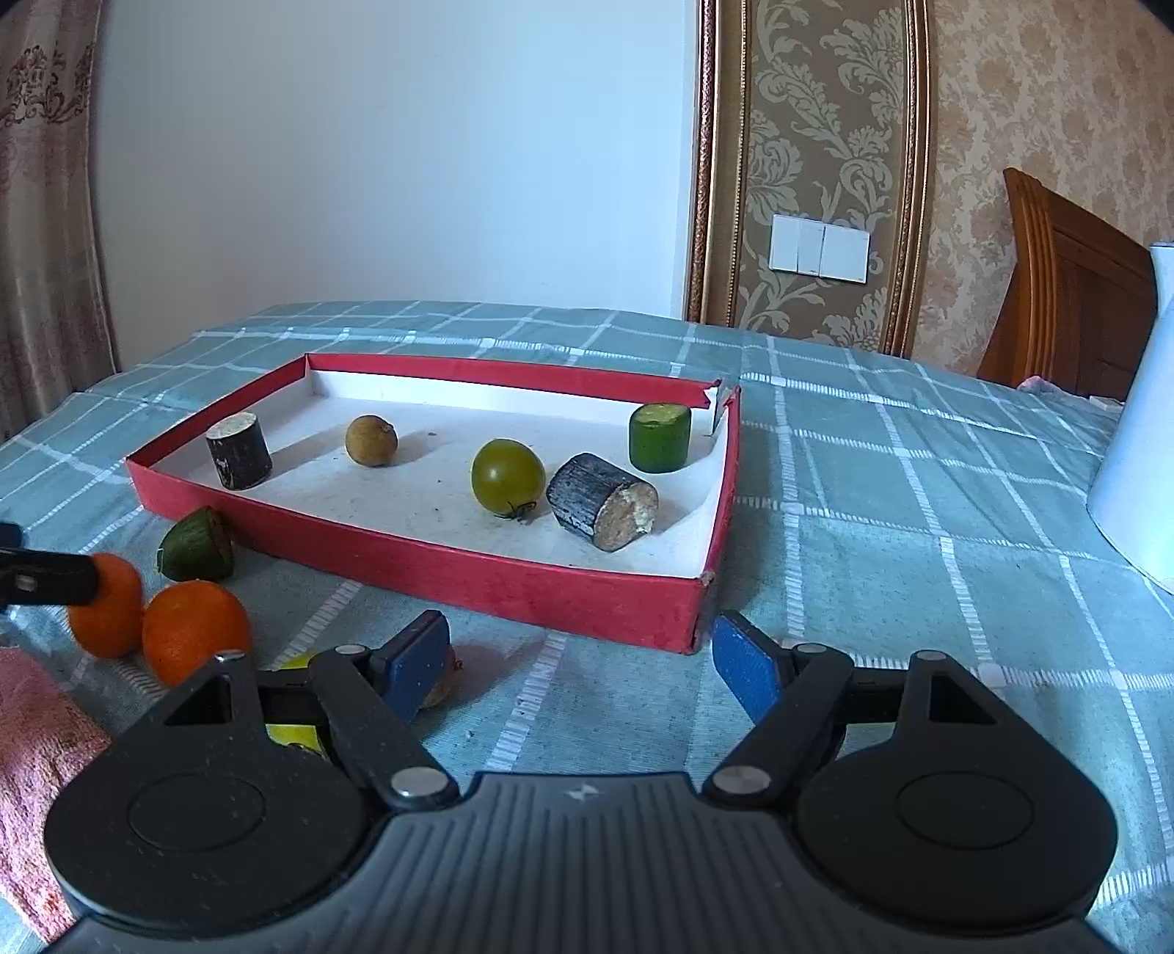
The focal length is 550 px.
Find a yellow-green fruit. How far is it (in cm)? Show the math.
Position in the image: (373, 442)
Endpoints: (359, 464), (382, 418)
Size in pixels = sqrt((382 - 359)^2 + (464 - 418)^2) = 51 px
Physical size: about 2.8 cm
Depth = focal length * physical size / size in pixels = 550 * 2.8 / 51 = 30.2 cm
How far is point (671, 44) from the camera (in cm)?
66.6
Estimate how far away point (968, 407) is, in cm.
43.7
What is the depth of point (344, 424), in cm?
34.5
